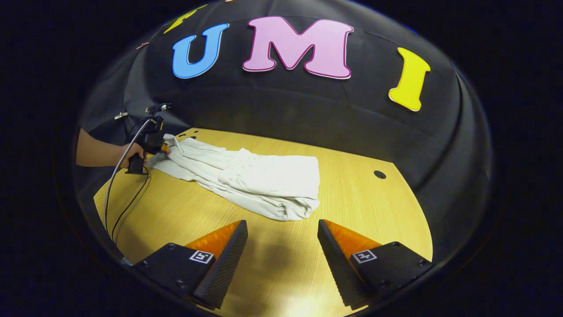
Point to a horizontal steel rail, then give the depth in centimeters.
Not found.
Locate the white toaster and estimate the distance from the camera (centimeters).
No white toaster in this image.
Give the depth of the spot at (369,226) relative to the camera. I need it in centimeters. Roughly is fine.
25
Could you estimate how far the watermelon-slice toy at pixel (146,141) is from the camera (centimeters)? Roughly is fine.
Can't see any watermelon-slice toy.
